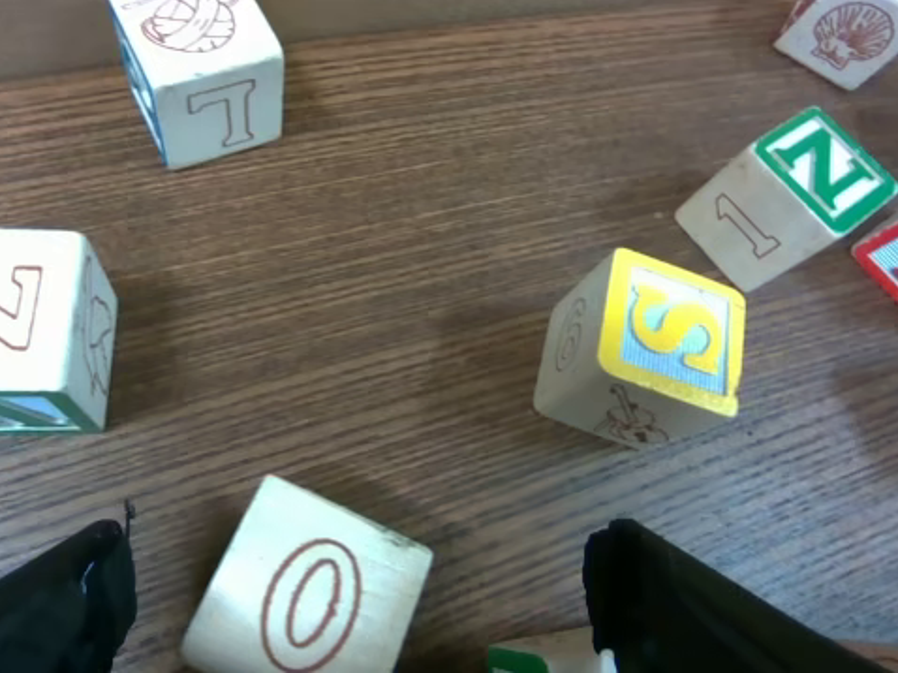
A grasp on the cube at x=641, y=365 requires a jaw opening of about 4 centimeters.
